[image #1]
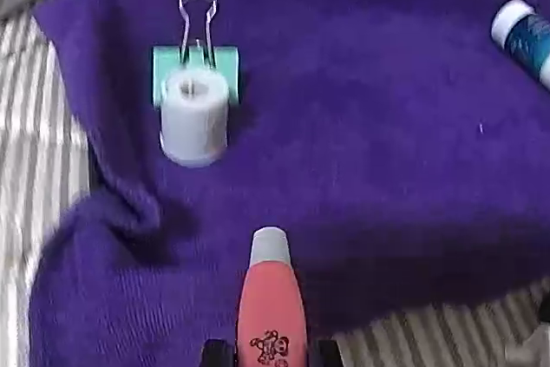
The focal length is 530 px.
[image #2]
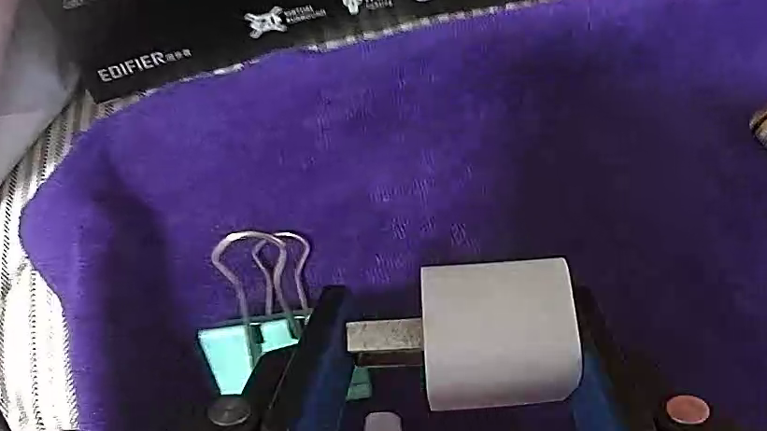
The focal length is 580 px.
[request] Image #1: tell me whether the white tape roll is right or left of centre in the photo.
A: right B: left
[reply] B
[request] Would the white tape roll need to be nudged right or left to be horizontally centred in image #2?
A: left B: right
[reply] A
